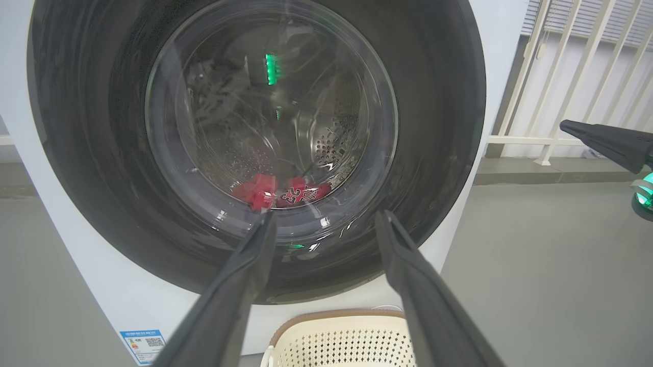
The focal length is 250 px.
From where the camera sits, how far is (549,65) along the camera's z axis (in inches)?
51.99

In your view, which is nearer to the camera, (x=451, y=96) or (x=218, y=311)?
(x=218, y=311)

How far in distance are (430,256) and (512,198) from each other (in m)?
1.156

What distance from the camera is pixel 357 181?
1.323 feet

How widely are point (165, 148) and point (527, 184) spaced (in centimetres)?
182.4

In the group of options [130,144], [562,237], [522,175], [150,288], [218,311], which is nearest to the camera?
[218,311]

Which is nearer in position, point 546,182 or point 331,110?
point 331,110

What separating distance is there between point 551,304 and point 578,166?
4.432 feet

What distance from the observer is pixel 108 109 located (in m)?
0.251

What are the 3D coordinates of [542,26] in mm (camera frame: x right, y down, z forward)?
(1113, -893, 1213)

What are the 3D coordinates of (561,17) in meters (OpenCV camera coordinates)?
(1.200, -0.934, 1.183)

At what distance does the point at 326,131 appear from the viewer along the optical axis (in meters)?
0.385

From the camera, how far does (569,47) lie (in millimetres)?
1274

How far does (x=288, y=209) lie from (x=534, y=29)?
1.645 m

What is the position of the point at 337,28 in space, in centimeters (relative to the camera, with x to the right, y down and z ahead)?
(1.1, -19.2, 27.5)

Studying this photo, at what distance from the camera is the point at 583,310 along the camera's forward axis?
26.34 inches

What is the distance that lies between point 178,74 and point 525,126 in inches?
74.19

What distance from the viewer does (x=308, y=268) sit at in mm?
382

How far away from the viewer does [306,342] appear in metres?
0.487

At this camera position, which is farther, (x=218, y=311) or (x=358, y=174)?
(x=358, y=174)

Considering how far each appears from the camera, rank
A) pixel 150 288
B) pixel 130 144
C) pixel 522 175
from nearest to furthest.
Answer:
1. pixel 130 144
2. pixel 150 288
3. pixel 522 175

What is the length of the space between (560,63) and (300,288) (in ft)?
6.104

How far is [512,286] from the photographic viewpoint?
0.750 meters
